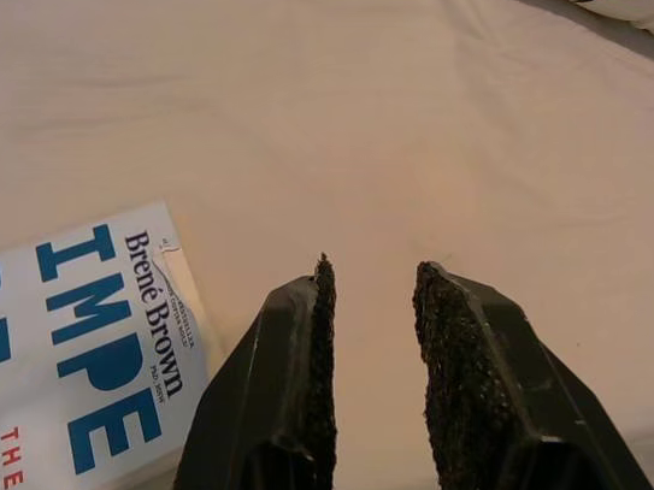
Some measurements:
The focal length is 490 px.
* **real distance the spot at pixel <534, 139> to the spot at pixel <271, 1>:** 21 cm.
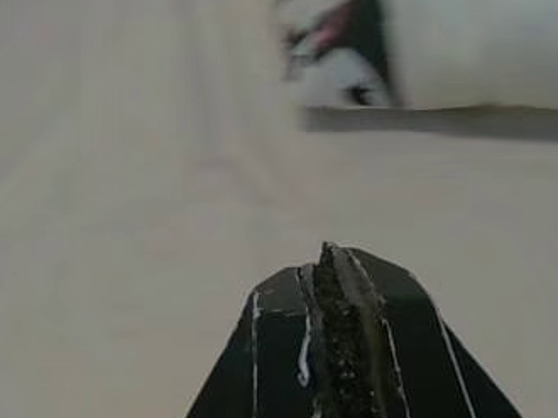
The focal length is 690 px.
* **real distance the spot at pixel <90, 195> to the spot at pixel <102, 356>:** 13 cm.
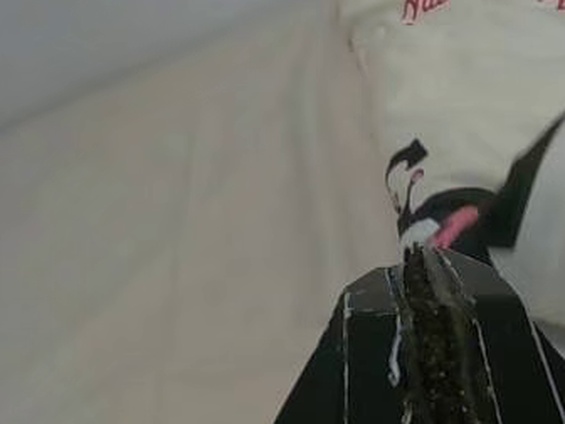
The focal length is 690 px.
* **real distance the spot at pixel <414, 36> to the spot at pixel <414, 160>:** 13 cm.
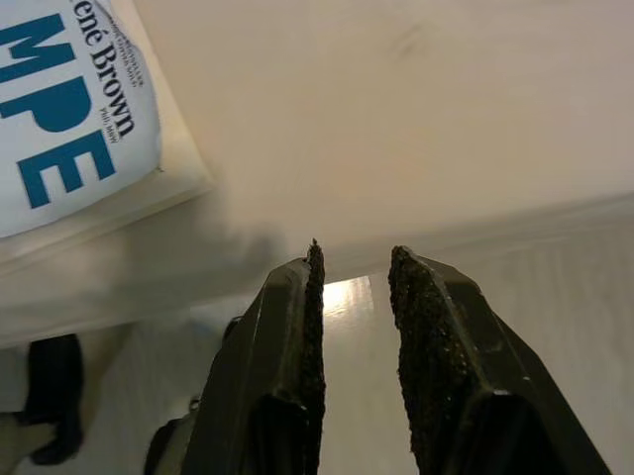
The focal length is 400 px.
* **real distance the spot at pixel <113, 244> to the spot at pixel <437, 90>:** 20 cm.
